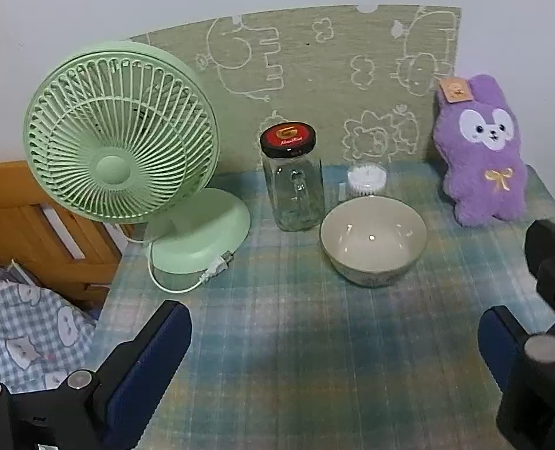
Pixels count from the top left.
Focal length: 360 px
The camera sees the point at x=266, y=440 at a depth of 12.5 in.
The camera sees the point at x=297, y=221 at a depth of 20.0 in.
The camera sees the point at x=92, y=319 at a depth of 30.1 in.
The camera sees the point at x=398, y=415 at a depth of 12.3 in.
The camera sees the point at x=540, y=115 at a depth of 19.4 in.
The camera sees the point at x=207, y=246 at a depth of 19.8 in.
